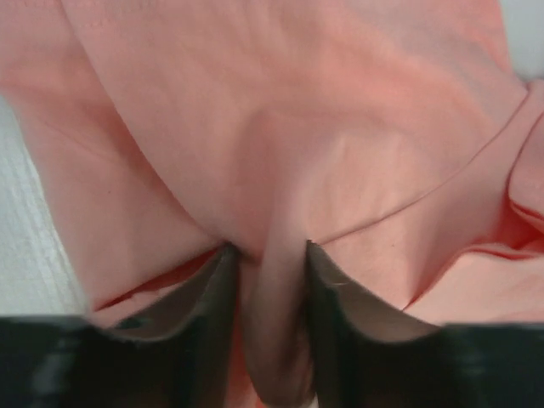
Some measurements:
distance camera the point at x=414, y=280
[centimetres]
approximately 17.4 cm
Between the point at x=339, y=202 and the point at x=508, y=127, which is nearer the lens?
the point at x=339, y=202
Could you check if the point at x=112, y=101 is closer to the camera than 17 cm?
yes
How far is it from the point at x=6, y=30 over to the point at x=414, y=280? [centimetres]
approximately 19.0 cm
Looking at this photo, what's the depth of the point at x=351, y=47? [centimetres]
approximately 15.1 cm
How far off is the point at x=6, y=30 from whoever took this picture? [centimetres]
approximately 12.3 cm
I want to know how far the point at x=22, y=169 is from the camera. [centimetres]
approximately 14.2 cm
